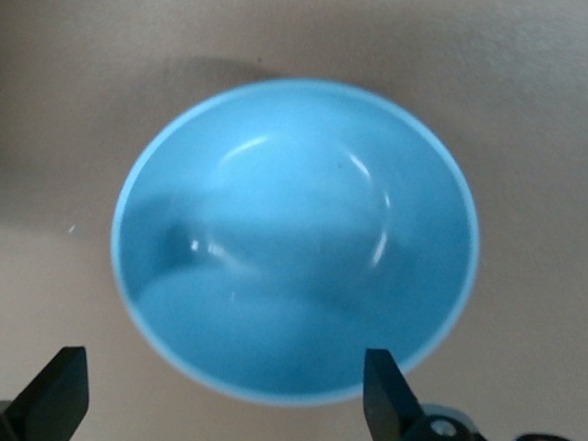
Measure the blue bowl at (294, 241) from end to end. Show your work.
Physical span ≈ 14.8 cm
Endpoints: (110, 242), (478, 242)
Span in the image = 478 - 110 = 368 px
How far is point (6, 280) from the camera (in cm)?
23.2
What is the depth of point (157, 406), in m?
0.26
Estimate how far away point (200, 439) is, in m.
0.27
